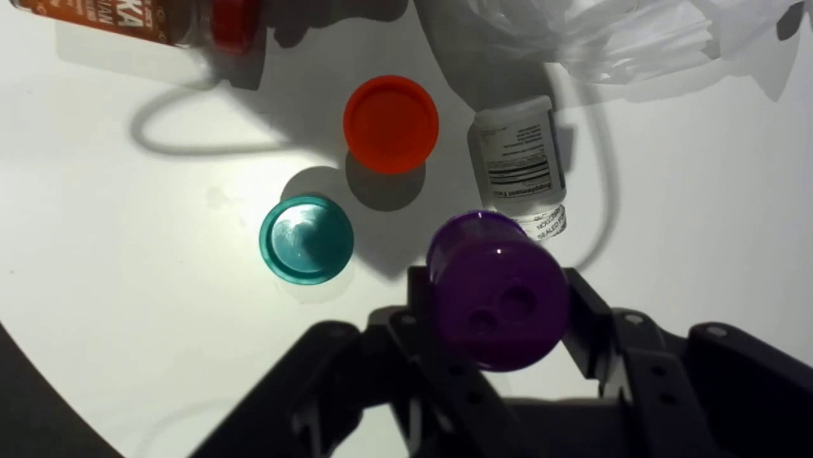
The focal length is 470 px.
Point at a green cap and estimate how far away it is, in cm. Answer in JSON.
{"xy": [306, 231], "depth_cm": 25.2}
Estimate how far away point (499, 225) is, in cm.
17.3
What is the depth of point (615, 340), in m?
0.12
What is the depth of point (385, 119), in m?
0.25
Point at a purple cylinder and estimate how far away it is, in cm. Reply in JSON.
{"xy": [498, 280], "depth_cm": 14.4}
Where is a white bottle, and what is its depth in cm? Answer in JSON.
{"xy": [515, 126], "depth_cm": 26.3}
